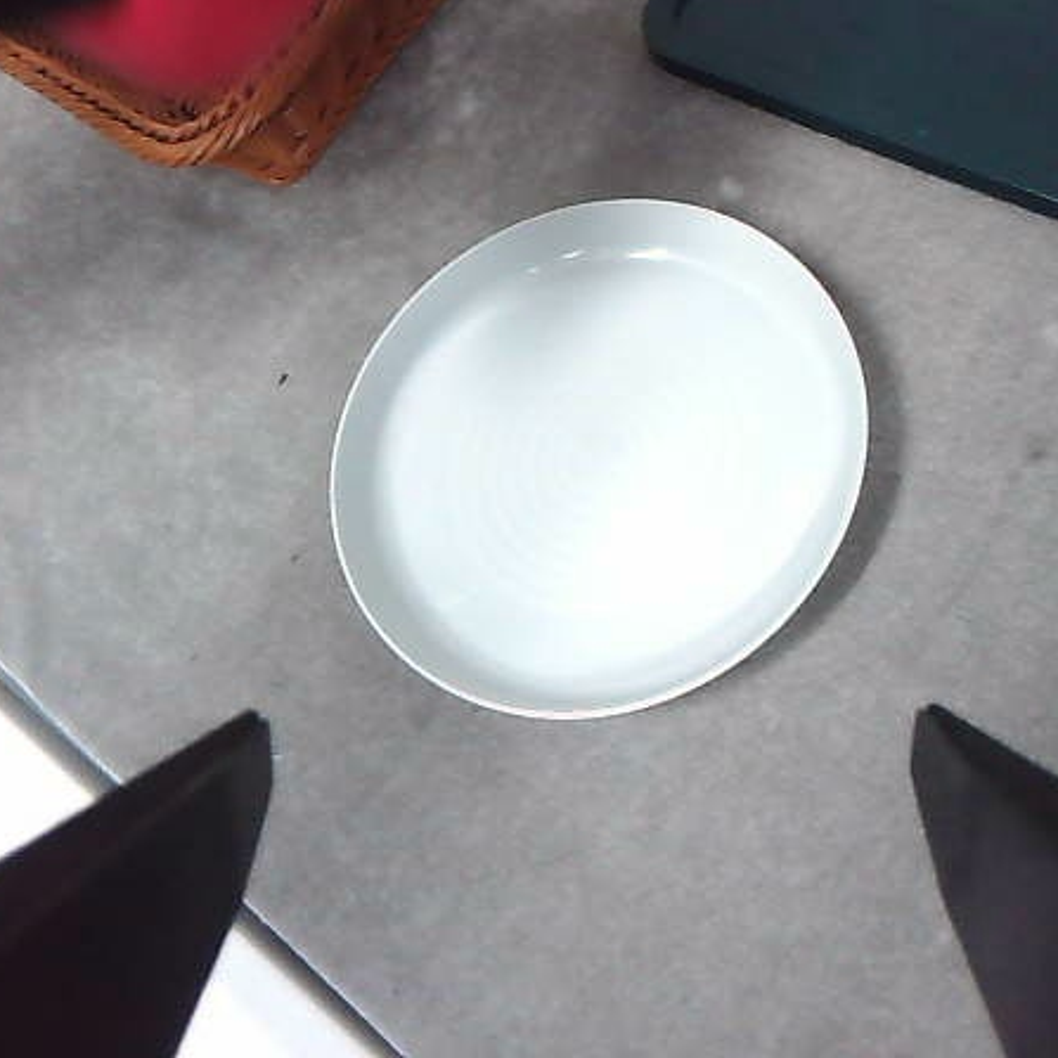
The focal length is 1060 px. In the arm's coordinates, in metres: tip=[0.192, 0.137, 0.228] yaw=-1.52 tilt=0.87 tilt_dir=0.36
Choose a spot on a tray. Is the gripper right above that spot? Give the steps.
Tray: pixel (1049, 67)
Going straight down, the gripper lands at: (836, 899)
Gap right in the image ~ 0.099 m
Gap up in the image ~ 0.265 m
Image right, in the arm's axes = (cos(yaw), sin(yaw)) = (cos(-1.52), sin(-1.52)) = (0.051, -0.999)
Image up, in the arm's axes = (-sin(yaw), cos(yaw)) = (0.999, 0.051)
Move = gap right * image right + gap up * image up = 0.099 * (0.051, -0.999) + 0.265 * (0.999, 0.051) = (0.270, -0.085) m
Target = tip + move = (0.192, 0.137) + (0.270, -0.085) = (0.462, 0.052) m
Length of the move = sqrt(0.270**2 + (-0.085)**2) = 0.283 m
Lined up (within 0.02 m)? 0.283 >= 0.02, so no
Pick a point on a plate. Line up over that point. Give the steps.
Plate: pixel (597, 457)
Going straight down, the gripper lands at: (836, 899)
Gap right in the image ~ -0.066 m
Gap up in the image ~ 0.143 m
Image right, in the arm's axes = (cos(yaw), sin(yaw)) = (cos(-1.52), sin(-1.52)) = (0.051, -0.999)
Image up, in the arm's axes = (-sin(yaw), cos(yaw)) = (0.999, 0.051)
Move = gap right * image right + gap up * image up = -0.066 * (0.051, -0.999) + 0.143 * (0.999, 0.051) = (0.139, 0.073) m
Target = tip + move = (0.192, 0.137) + (0.139, 0.073) = (0.331, 0.210) m
Length of the move = sqrt(0.139**2 + 0.073**2) = 0.157 m
Lined up before the move (within 0.02 m)? 0.157 >= 0.02, so no
